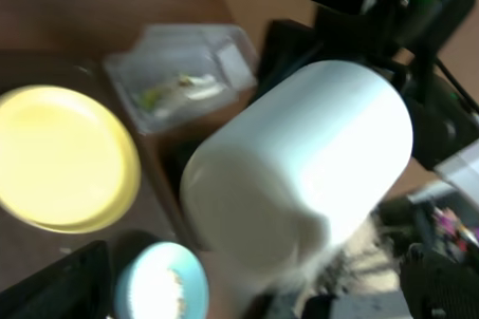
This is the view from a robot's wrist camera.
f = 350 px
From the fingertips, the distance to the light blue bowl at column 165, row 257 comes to 40.7 cm.
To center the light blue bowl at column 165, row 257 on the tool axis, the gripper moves 12.5 cm left and 27.6 cm down.
